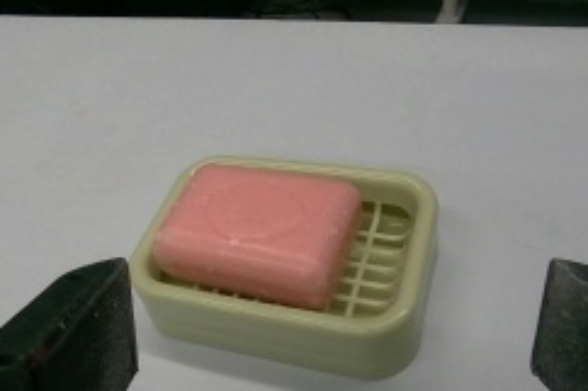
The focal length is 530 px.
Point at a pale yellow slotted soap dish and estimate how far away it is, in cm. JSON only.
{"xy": [397, 307], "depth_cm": 19.1}
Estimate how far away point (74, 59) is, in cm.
40.8
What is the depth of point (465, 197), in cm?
25.8
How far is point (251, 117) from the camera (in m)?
0.325
